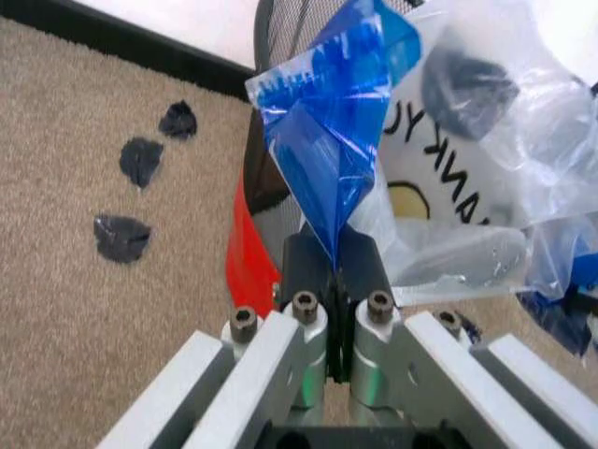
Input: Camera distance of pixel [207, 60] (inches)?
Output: ~18.7 inches
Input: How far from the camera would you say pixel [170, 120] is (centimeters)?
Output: ~45.6 centimeters
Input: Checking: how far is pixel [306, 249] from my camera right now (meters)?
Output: ~0.117 meters
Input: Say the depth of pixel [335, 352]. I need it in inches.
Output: ~4.1 inches
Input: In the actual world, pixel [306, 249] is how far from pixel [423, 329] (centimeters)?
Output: ~5.1 centimeters
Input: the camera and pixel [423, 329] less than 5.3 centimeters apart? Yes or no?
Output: no
